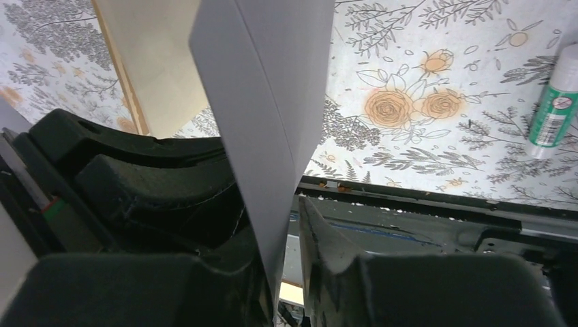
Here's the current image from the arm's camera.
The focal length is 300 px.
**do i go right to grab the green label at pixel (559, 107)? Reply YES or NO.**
YES

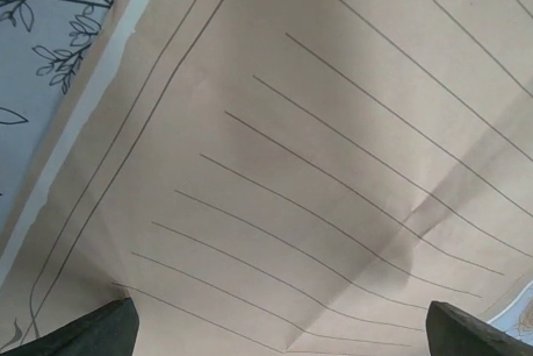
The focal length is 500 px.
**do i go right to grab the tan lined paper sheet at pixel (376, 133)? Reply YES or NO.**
YES

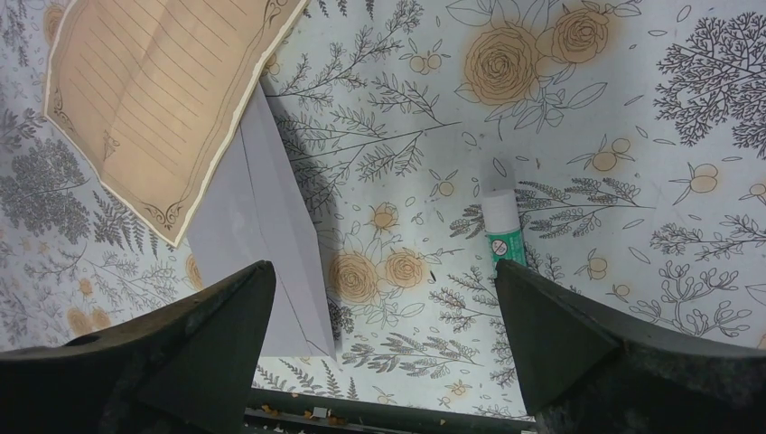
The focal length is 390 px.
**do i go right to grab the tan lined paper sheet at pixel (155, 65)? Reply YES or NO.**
NO

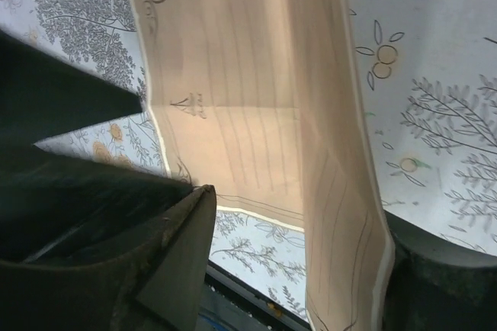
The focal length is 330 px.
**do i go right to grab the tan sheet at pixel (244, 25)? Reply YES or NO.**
NO

